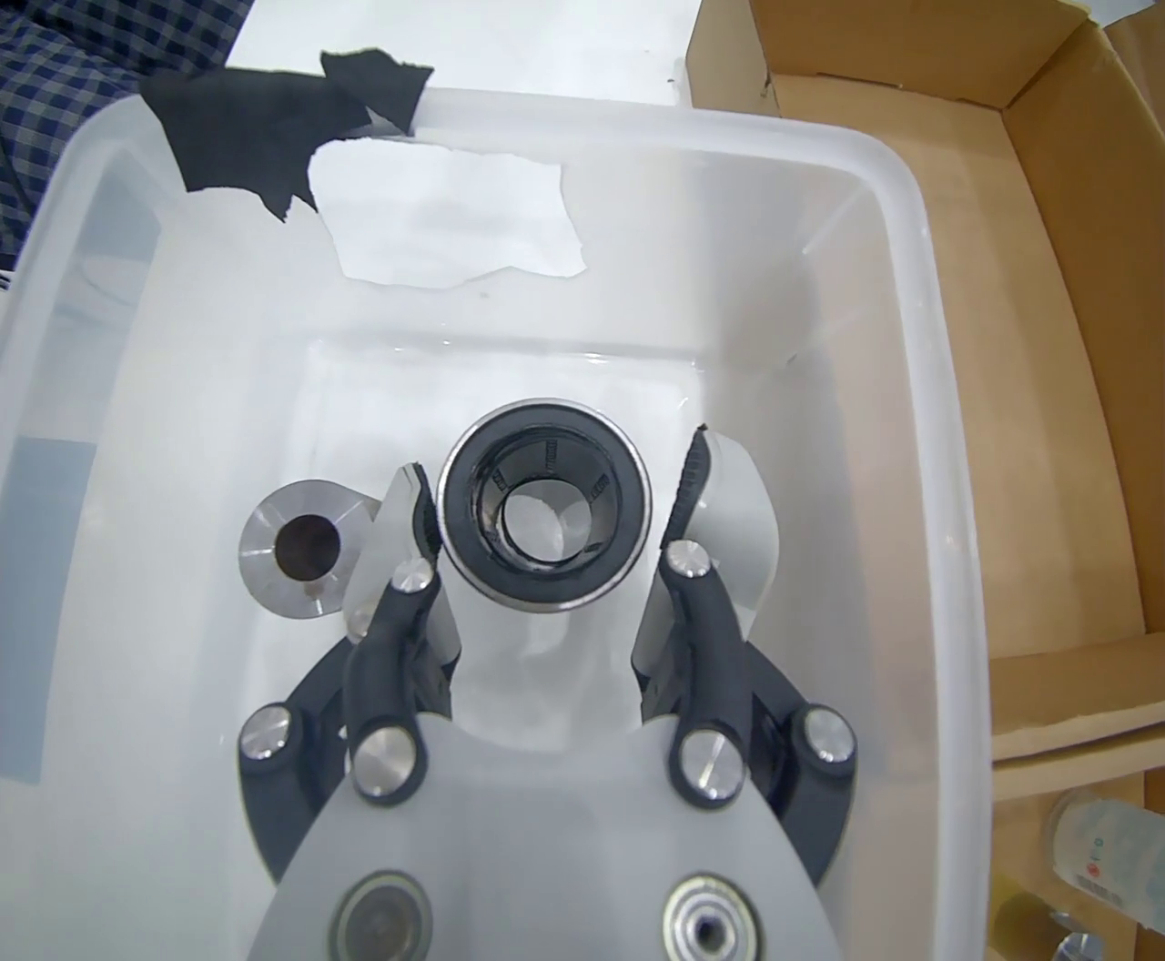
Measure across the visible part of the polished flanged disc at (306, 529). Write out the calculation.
True size ≈ 3.7 cm
Opposite edges: (275, 613), (325, 480)
Size in the image = √((325 - 275)² + (613 - 480)²) = 142 px
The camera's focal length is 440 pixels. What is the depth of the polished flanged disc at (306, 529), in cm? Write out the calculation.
Distance = focal length · true size / size in the image = 440 · 3.7 / 142 = 11.5 cm
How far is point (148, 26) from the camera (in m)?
0.31
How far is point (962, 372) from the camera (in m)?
0.19
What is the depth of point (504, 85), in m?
0.22
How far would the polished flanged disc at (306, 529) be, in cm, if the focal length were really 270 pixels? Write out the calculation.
Distance = focal length · true size / size in the image = 270 · 3.7 / 142 = 7.0 cm
